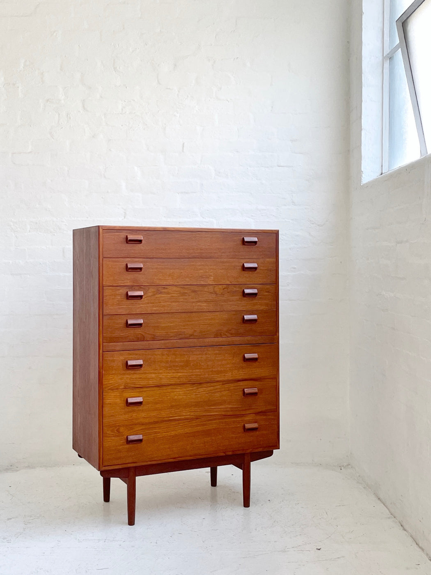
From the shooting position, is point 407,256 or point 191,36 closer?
point 407,256

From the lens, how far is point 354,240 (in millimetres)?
3342

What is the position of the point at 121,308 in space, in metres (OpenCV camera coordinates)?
(-0.41, 0.09, 2.52)

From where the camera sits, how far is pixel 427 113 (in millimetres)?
2658

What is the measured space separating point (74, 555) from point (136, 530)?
32cm

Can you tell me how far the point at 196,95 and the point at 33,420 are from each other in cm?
206

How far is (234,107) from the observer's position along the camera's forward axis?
337 centimetres

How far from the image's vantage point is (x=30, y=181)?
324cm

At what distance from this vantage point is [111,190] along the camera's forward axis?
10.8 ft

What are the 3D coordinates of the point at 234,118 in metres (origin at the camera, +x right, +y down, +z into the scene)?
(0.11, -0.98, 3.38)

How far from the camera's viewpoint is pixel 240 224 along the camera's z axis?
3.41m

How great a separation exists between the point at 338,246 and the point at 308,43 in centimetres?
119

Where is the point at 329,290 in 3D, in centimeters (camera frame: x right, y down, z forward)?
(68, 2, 346)

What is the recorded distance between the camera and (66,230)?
10.7ft

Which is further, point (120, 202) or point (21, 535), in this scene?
point (120, 202)

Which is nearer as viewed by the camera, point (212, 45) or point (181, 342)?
point (181, 342)

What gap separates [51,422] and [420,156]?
242cm

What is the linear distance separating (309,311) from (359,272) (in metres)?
0.39

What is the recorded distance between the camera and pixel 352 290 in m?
3.38

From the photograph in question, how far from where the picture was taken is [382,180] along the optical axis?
9.52 ft

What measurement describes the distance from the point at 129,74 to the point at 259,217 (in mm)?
1090
